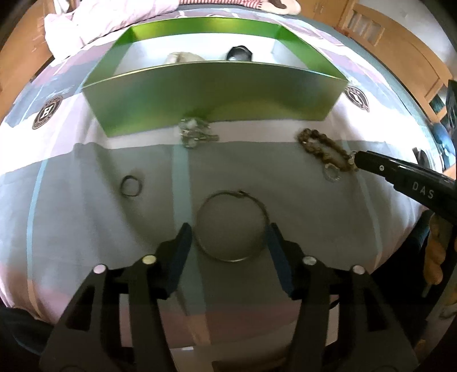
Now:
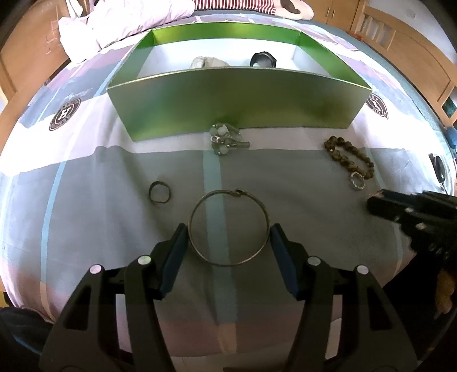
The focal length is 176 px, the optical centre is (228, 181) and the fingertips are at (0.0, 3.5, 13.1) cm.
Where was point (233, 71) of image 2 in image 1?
[208, 65]
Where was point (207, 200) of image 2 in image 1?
[175, 192]
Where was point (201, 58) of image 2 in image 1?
[175, 54]
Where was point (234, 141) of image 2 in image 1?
[203, 134]
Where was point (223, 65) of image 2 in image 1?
[198, 59]
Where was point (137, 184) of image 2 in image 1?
[110, 178]
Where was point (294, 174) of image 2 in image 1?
[263, 167]
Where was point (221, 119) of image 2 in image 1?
[190, 113]
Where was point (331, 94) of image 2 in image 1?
[307, 86]
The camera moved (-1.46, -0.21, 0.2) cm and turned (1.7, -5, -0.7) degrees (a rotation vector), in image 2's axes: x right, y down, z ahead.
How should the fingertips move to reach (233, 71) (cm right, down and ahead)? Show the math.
Same point in image 1: (208, 65)
Lens distortion: too large to triangulate
Depth ≈ 11.4 cm
Right of the camera ≈ 0.4 cm
Down from the camera ≈ -8.3 cm
From the fingertips = (right, down, depth) − fingertips = (0.4, -8.3, 11.4) − (0.0, 3.5, 13.1) = (0.4, -11.8, -1.7) cm
Between the fingers? no
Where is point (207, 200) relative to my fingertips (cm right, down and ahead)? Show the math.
Same point in image 1: (175, 192)
Lens distortion: too large to triangulate
Depth ≈ 14.1 cm
Right of the camera = (x − centre x) × depth / focal length = (207 − 228) × 14.1 / 176 = -1.7 cm
Down from the camera = (y − centre y) × depth / focal length = (200 − 181) × 14.1 / 176 = 1.5 cm
From the fingertips = (right, down, depth) − fingertips = (-1.7, 1.5, 14.1) − (0.0, 3.5, 13.1) = (-1.7, -2.0, 1.0) cm
Between the fingers? no
